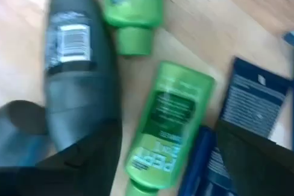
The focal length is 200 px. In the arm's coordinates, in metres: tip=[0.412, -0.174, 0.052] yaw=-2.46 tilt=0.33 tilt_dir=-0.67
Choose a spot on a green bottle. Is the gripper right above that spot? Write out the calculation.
Green bottle: pixel (165, 128)
Where the gripper would land: (170, 123)
Offset right in the image ≈ -0.003 m
Offset up in the image ≈ -0.003 m
Image right, in the arm's axes = (cos(yaw), sin(yaw)) = (cos(-2.46), sin(-2.46)) = (-0.777, -0.630)
Image up, in the arm's axes = (-sin(yaw), cos(yaw)) = (0.630, -0.777)
Move = offset right * image right + offset up * image up = -0.003 * (-0.777, -0.630) + (-0.003) * (0.630, -0.777) = (0.000, 0.004) m
New position = tip + move = (0.412, -0.174) + (0.000, 0.004) = (0.412, -0.170) m
Distance to move = sqrt(0.000^2 + 0.004^2) = 0.004 m
Lined up (within 0.02 m)? 0.004 < 0.02, so yes
